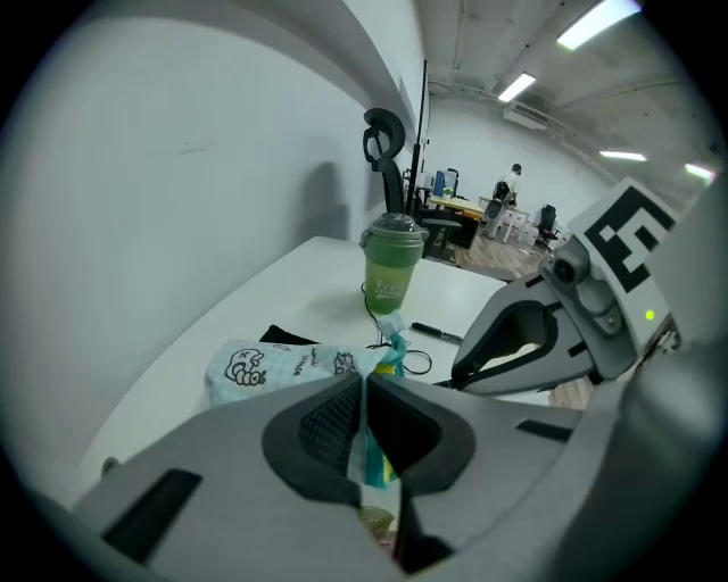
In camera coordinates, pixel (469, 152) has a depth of 10.3 feet.
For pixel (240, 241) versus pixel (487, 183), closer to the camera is pixel (240, 241).
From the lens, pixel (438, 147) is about 10.8 feet away.
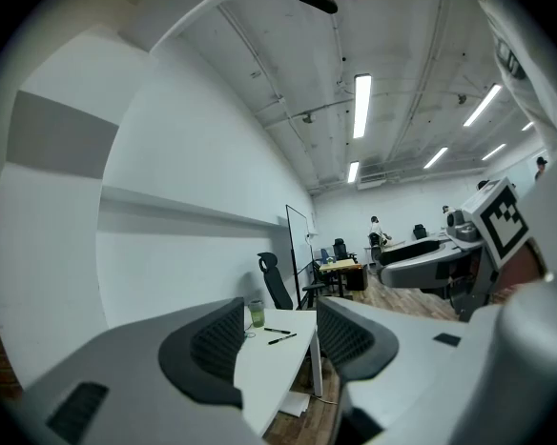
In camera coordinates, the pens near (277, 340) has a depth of 1.8 feet.
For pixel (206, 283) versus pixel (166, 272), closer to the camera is pixel (166, 272).
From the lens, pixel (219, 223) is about 3.7 feet away.
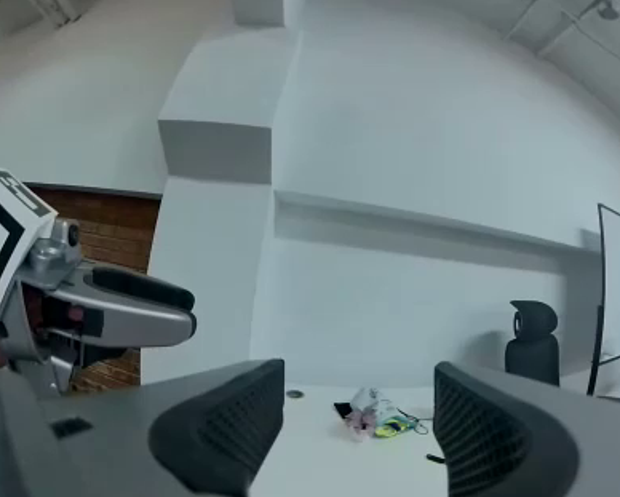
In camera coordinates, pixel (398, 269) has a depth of 3.3 feet.
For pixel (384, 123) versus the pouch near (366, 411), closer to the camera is the pouch near (366, 411).
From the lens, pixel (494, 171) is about 3.0 feet away.
